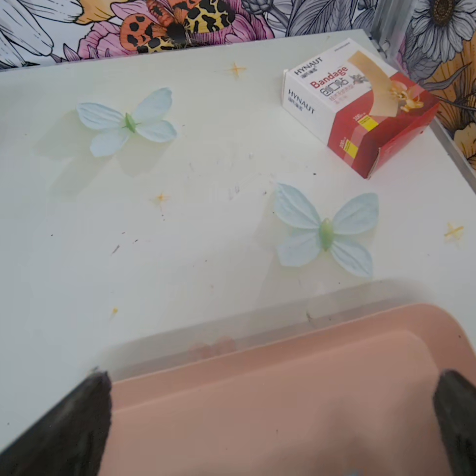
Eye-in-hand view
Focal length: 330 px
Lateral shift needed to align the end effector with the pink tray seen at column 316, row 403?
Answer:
29 mm right.
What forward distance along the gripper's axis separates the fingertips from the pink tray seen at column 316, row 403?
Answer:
83 mm.
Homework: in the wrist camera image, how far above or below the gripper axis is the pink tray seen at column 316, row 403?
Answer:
134 mm down.
